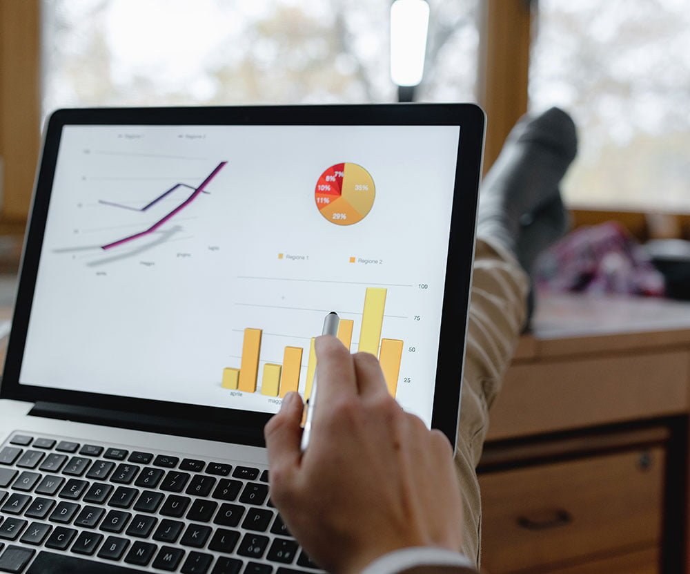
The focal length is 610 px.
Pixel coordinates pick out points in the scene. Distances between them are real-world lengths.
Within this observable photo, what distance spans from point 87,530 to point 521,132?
959 mm

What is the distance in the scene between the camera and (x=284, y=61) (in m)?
1.34

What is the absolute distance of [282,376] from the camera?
0.43m

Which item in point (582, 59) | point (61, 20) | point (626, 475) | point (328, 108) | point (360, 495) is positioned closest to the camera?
point (360, 495)

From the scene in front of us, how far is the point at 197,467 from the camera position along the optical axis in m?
0.39

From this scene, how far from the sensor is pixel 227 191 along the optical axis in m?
0.47

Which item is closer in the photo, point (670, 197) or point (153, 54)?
point (153, 54)

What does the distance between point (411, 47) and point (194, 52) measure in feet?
2.14

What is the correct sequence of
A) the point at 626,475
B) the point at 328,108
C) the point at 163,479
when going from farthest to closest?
the point at 626,475
the point at 328,108
the point at 163,479

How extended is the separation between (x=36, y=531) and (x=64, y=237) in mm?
238

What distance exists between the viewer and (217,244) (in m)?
0.47

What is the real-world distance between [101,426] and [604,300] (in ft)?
3.72

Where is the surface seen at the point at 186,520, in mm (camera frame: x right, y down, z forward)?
(-91, 134, 353)

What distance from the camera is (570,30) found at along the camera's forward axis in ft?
5.32

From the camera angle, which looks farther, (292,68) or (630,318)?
(292,68)

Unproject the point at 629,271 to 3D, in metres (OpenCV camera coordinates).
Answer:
(0.64, -0.03, 1.38)

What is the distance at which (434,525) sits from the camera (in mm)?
279

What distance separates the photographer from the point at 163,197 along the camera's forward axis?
1.58ft

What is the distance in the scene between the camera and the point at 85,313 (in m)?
0.48

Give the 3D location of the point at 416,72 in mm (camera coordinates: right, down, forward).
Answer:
(90, -271, 774)

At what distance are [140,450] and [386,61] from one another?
118 cm

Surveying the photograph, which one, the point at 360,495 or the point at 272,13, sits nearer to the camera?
the point at 360,495

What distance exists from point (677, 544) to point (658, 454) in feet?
0.53
